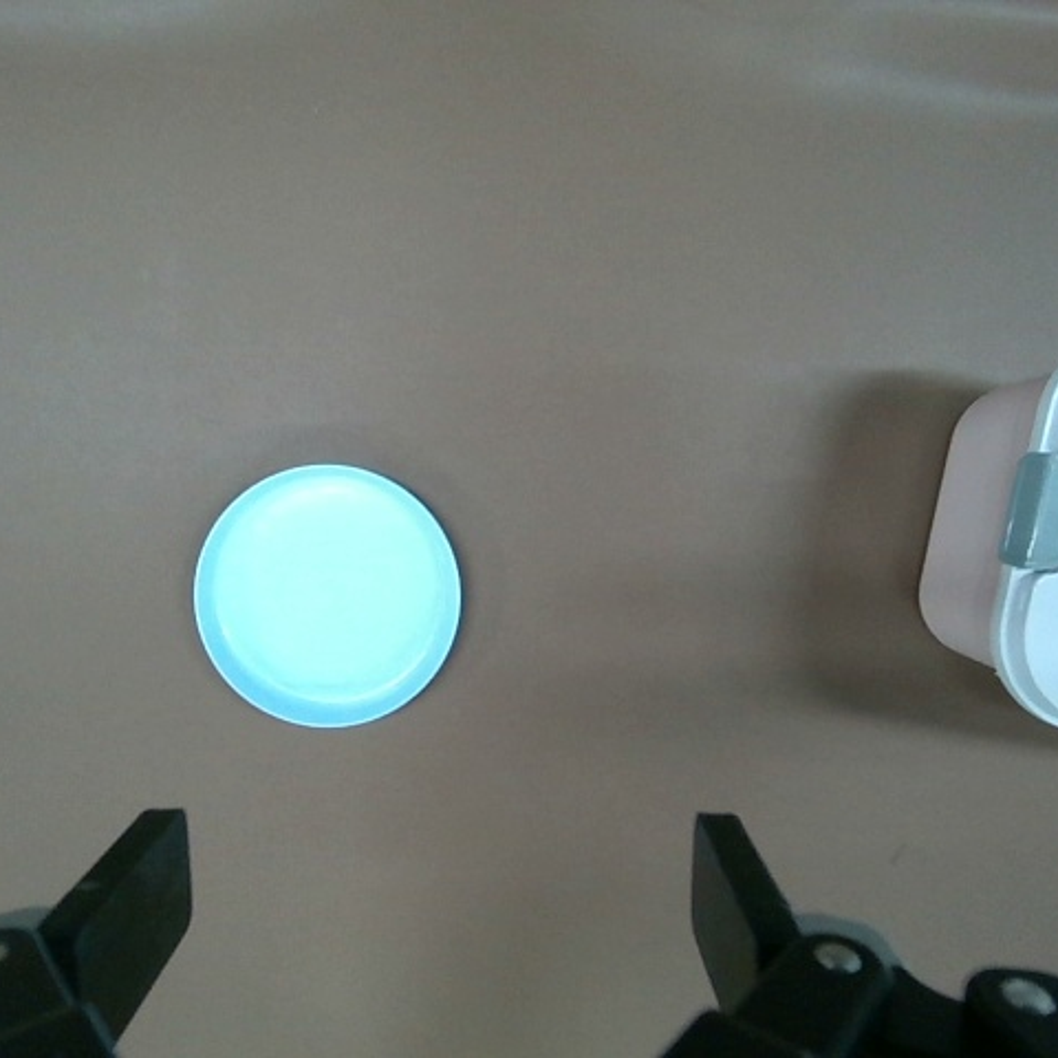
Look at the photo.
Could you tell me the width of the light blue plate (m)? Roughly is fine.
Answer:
0.19 m wide.
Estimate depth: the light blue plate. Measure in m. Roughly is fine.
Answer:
0.61 m.
